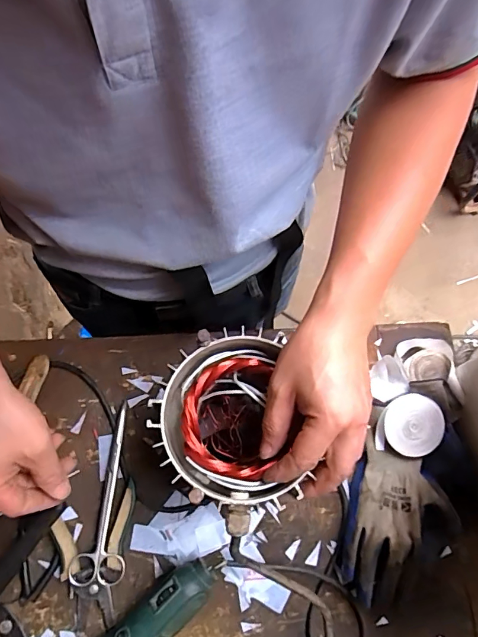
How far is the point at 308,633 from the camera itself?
0.431 meters

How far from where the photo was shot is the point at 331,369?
1.000ft

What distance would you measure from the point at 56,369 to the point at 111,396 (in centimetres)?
7.2

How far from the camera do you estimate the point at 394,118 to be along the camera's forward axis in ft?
1.090

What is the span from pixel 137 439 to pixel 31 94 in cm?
36.6

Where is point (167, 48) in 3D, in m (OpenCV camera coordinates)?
(-0.035, -0.132, 0.220)

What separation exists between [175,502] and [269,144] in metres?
0.384

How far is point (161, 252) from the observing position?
363 mm

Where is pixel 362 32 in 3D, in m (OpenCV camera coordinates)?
(0.070, -0.161, 0.251)

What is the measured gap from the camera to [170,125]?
0.852ft

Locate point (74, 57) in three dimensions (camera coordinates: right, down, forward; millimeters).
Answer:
(-79, -126, 218)

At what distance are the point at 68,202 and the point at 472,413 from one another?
458mm

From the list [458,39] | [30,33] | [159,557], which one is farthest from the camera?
[159,557]

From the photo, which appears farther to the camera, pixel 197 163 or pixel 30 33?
pixel 197 163

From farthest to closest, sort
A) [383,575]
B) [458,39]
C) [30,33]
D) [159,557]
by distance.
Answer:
1. [159,557]
2. [383,575]
3. [458,39]
4. [30,33]

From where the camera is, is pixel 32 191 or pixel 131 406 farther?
pixel 131 406

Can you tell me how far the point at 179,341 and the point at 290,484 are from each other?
0.262m

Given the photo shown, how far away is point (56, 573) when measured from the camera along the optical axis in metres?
0.452

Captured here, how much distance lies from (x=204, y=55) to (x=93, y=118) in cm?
7.6

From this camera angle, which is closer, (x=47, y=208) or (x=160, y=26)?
(x=160, y=26)

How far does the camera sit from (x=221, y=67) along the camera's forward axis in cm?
23.6

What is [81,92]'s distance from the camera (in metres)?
0.238

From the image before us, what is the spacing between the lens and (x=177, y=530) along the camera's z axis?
1.535 feet
